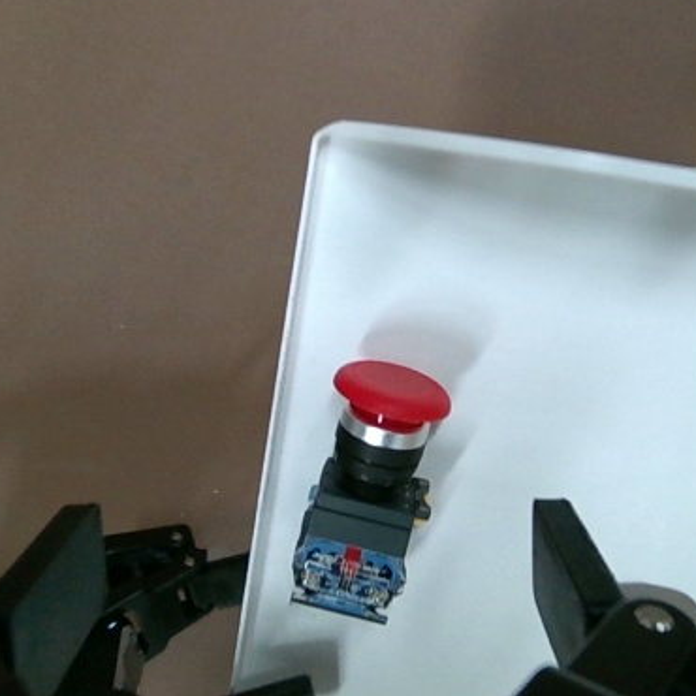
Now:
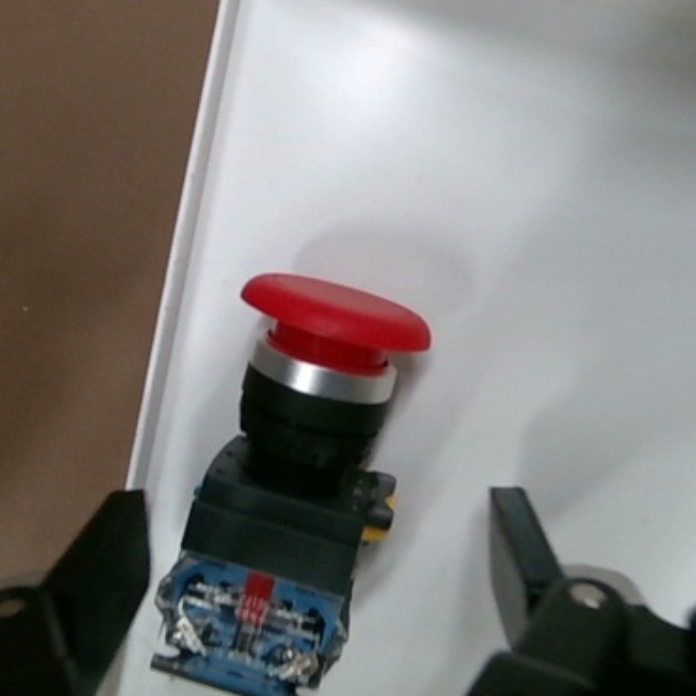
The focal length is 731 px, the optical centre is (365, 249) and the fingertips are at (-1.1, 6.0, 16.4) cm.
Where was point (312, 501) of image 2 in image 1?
[382, 505]
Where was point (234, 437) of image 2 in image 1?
[327, 458]
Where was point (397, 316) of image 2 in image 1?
[432, 396]
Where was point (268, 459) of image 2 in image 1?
[353, 481]
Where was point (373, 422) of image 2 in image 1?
[417, 457]
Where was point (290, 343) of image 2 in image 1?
[365, 415]
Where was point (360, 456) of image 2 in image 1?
[409, 475]
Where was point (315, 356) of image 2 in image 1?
[380, 424]
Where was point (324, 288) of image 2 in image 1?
[385, 379]
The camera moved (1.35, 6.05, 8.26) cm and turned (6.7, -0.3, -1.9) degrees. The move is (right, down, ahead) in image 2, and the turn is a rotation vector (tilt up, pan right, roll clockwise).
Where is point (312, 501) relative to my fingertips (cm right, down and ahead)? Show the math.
Same point in image 1: (382, 505)
Lens distortion: small
Corrected for the turn = (382, 505) rotated by (-6.7, 0.3, 1.9) degrees = (376, 606)
Disparity in y = 606 − 501 = 105 px
Pixels from centre = 606 − 249 = 357 px
Depth = (focal length × move down − pixels from centre × move ahead) ÷ disparity = (731 × 6.05 − 357 × 8.26) ÷ 105 = (4422.55 − 2948.82) ÷ 105 = 1473.73 ÷ 105 = 14.0 cm
Right of the camera = (x − centre x) × depth ÷ focal length = (312 − 365) × 14.0 ÷ 731 = -1.0 cm
Down from the camera = (y − centre y) × depth ÷ focal length = (501 − 249) × 14.0 ÷ 731 = 4.8 cm
From the fingertips = (right, down, depth) − fingertips = (-1.0, 4.8, 14.0) − (-1.1, 6.0, 16.4) = (0.1, -1.2, -2.4) cm
Would closing now pinch that exact spot? maybe
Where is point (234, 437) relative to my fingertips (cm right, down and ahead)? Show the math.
Same point in image 1: (327, 458)
Lens distortion: small
Corrected for the turn = (327, 458) rotated by (-6.7, 0.3, 1.9) degrees = (321, 553)
Disparity in y = 553 − 437 = 116 px
Pixels from centre = 553 − 249 = 304 px
Depth = (focal length × move down − pixels from centre × move ahead) ÷ disparity = (731 × 6.05 − 304 × 8.26) ÷ 116 = (4422.55 − 2511.04) ÷ 116 = 1911.51 ÷ 116 = 16.5 cm
Right of the camera = (x − centre x) × depth ÷ focal length = (234 − 365) × 16.5 ÷ 731 = -3.0 cm
Down from the camera = (y − centre y) × depth ÷ focal length = (437 − 249) × 16.5 ÷ 731 = 4.2 cm
From the fingertips = (right, down, depth) − fingertips = (-3.0, 4.2, 16.5) − (-1.1, 6.0, 16.4) = (-1.9, -1.8, 0.1) cm
Would closing now pinch that exact spot? maybe
